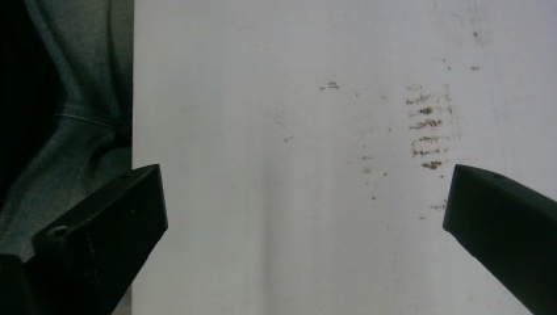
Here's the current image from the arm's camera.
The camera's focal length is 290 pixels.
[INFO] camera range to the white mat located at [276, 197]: 22.2 cm
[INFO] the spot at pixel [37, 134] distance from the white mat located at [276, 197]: 27.0 cm
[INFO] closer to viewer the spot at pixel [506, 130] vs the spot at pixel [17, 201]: The spot at pixel [506, 130]
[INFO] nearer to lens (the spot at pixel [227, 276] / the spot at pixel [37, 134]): The spot at pixel [227, 276]
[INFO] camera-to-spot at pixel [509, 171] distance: 23.4 cm
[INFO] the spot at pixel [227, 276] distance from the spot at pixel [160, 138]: 11.8 cm
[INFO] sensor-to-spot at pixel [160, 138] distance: 22.3 cm
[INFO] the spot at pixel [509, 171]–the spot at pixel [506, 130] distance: 3.4 cm
